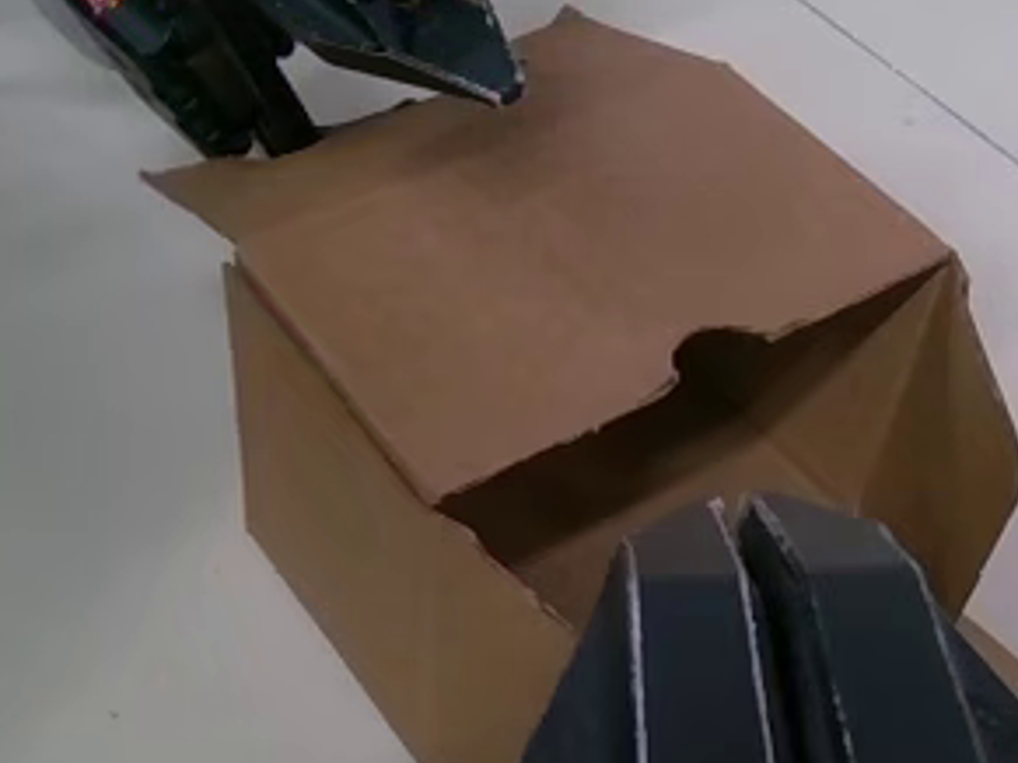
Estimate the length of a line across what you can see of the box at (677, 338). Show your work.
True size ≈ 13.6 cm
Edge pixels: (252, 532), (921, 227)
Apparent size = sqrt((921 - 252)^2 + (532 - 227)^2) = 735 px
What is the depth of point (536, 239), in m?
0.230
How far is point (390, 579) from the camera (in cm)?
22.2
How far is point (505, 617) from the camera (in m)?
0.195
